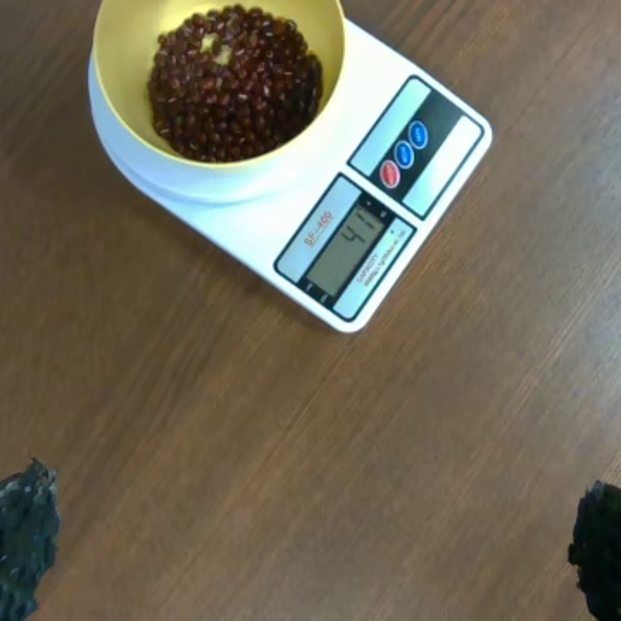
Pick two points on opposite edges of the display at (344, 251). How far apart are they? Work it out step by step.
Real size ~ 5.0 cm
Edge pixels: (320, 286), (371, 214)
Apparent size = sqrt((371 - 320)**2 + (286 - 214)**2) = 88 px
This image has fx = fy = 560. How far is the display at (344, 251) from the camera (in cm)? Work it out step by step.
Distance = focal length * real size / apparent size = 560 * 5.0 / 88 = 31.8 cm
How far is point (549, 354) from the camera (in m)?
0.333
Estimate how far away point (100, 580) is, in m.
0.317
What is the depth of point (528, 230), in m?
0.341
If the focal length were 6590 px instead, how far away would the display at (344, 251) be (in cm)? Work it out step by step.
Distance = focal length * real size / apparent size = 6590 * 5.0 / 88 = 374.4 cm
